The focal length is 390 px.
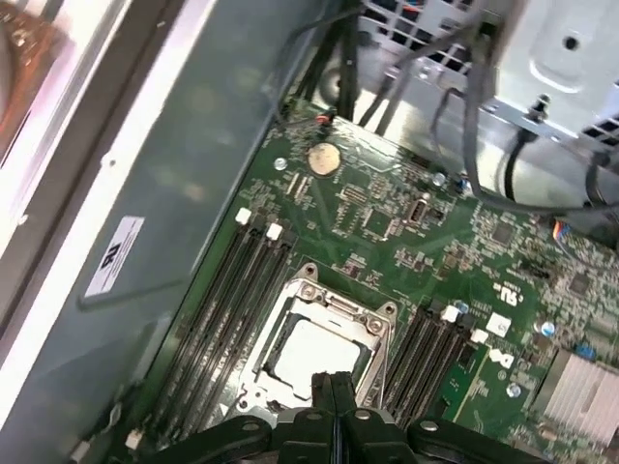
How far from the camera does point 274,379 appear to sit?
233mm

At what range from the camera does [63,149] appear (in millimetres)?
92

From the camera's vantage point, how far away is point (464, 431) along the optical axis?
0.343 ft

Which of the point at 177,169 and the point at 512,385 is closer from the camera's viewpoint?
the point at 177,169

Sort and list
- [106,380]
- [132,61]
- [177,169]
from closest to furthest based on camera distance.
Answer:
[132,61] < [177,169] < [106,380]

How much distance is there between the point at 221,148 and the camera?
0.184 m

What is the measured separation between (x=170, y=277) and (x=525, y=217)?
21.7cm

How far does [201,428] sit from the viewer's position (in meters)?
0.238

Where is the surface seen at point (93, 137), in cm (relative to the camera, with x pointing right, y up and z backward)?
(-5.2, 2.4, -9.2)

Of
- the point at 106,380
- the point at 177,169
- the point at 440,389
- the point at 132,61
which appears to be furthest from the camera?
the point at 440,389

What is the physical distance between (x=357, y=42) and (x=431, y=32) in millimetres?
50

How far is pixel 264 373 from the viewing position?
232 mm

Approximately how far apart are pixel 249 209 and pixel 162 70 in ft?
0.497

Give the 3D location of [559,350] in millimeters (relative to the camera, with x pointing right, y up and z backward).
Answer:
(158, -72, -238)

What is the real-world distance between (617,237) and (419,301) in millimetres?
141

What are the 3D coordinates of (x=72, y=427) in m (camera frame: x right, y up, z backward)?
(-0.109, -0.088, -0.175)

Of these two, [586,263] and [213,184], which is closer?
[213,184]

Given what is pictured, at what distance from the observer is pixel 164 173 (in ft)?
0.455

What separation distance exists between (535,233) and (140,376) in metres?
0.265

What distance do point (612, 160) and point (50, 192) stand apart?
1.040 feet

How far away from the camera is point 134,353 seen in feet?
0.696

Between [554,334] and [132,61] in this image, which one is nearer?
[132,61]

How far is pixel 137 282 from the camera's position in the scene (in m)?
0.162
